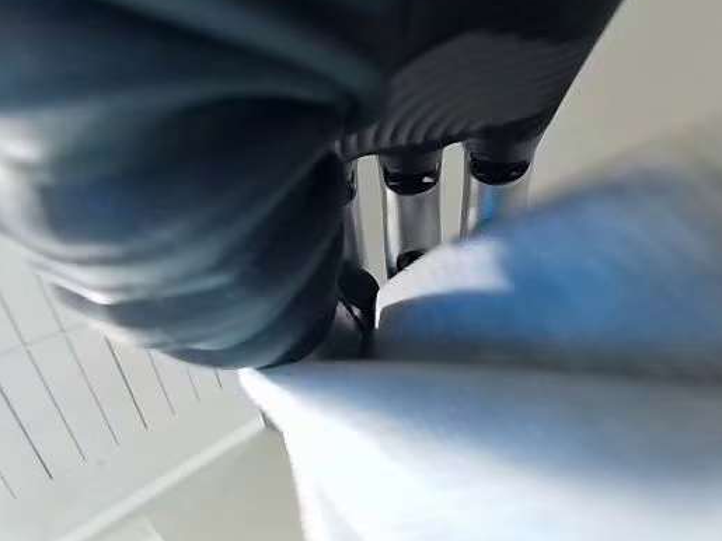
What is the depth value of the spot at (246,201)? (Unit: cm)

5.8

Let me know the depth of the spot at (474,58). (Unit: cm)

6.6

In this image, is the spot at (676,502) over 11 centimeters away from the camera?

nope

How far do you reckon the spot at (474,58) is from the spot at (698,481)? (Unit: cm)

7.6

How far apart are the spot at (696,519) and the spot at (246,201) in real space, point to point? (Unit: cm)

8.5

